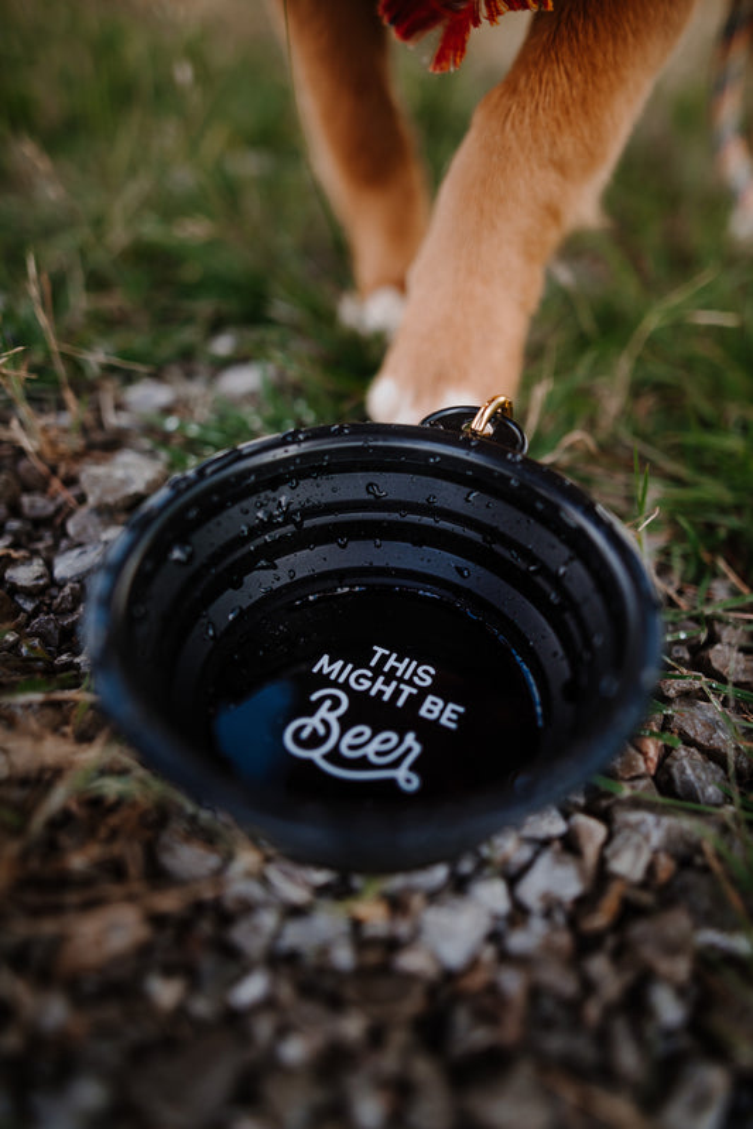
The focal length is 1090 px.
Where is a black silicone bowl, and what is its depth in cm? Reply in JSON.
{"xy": [375, 637], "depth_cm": 26.6}
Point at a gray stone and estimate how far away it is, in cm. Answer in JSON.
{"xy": [122, 478], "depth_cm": 31.3}
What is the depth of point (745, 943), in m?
0.224
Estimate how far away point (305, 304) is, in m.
0.390
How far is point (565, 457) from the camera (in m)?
0.340
